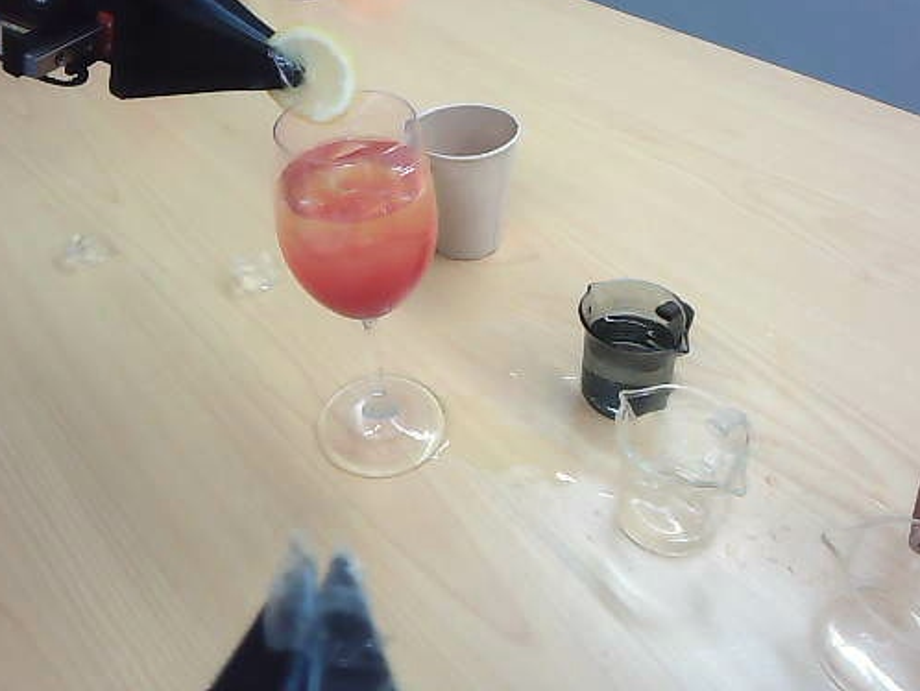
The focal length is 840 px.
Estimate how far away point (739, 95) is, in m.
0.770
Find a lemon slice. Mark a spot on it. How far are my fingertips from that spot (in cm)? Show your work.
Where the fingertips would meet: pixel (323, 572), depth ≈ 9.6 cm
Lemon slice: pixel (324, 95), depth ≈ 38.9 cm
Ahead = object depth - fingertip depth = 38.9 - 9.6 = 29.3 cm
Right of the fingertips ≈ -2.7 cm
Down from the fingertips ≈ -10.7 cm
Straight-line distance = √(ahead² + right² + down²) = √(29.3² + (-2.7)² + (-10.7)²) = 31.3 cm
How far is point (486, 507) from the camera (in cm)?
44.4
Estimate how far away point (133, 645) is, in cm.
39.7
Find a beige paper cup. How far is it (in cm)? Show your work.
Location: (468, 137)
Edge pixels: (470, 104), (470, 257)
Size in the image = 257 - 104 = 153 px
Actual size ≈ 11.0 cm
Depth = focal length × actual size / size in the image = 840 × 11.0 / 153 = 60.4 cm
